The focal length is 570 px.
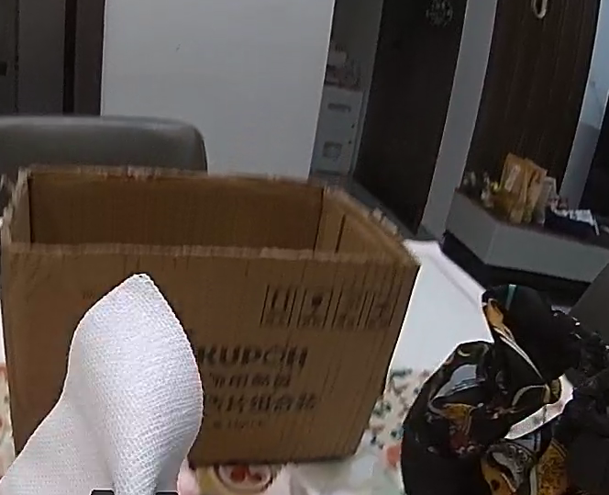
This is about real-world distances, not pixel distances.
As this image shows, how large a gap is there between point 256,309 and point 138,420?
0.190 meters

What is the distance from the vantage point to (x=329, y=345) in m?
0.327

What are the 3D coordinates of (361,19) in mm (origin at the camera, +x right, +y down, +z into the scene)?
(487, -1594, 3762)

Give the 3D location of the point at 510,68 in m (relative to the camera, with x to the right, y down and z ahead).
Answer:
(1.045, -0.890, 2.553)

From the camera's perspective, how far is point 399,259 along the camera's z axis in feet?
1.146

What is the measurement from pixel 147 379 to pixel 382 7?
3.864 m

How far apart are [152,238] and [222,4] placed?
3.777 feet

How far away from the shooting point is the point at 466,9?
2703mm

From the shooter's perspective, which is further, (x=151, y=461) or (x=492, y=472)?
(x=492, y=472)

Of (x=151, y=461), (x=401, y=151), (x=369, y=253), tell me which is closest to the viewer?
(x=151, y=461)

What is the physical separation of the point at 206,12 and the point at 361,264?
4.130 ft

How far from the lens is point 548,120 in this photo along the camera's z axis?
8.966 feet

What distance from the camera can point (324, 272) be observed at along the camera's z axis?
11.95 inches

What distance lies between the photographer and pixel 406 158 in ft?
10.872

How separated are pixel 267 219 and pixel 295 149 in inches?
47.16

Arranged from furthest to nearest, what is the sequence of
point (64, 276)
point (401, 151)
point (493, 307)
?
point (401, 151) → point (64, 276) → point (493, 307)

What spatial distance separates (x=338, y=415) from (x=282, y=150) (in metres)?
1.307

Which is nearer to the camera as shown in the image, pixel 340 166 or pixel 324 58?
pixel 324 58

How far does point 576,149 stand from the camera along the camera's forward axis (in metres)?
2.861

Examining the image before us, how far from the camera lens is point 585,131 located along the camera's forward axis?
283.0 centimetres

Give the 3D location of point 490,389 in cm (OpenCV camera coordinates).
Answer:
(7.2, 4.9, 20.1)

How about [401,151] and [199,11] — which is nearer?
[199,11]

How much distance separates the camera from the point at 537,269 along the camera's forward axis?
101.93 inches
